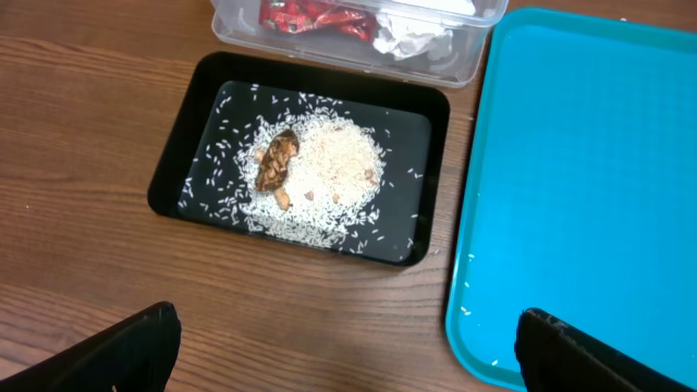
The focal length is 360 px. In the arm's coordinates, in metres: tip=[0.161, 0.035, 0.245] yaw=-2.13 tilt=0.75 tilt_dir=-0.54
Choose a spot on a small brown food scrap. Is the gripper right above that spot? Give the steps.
Small brown food scrap: at (284, 147)
Spot straight below the gripper: (351, 310)
Offset right in the picture ≈ -0.071 m
Offset up in the picture ≈ 0.161 m
Picture right, in the arm's axes = (cos(yaw), sin(yaw)) = (cos(-2.13), sin(-2.13)) = (-0.531, -0.848)
Picture up, in the arm's axes = (-sin(yaw), cos(yaw)) = (0.848, -0.531)
Move = offset right × picture right + offset up × picture up = -0.071 × (-0.531, -0.848) + 0.161 × (0.848, -0.531) = (0.174, -0.025) m
Target = tip + move = (0.161, 0.035) + (0.174, -0.025) = (0.335, 0.010) m
Length of the move = √(0.174² + (-0.025)²) = 0.176 m
Lined up (within 0.02 m)? 0.176 ≥ 0.02, so no
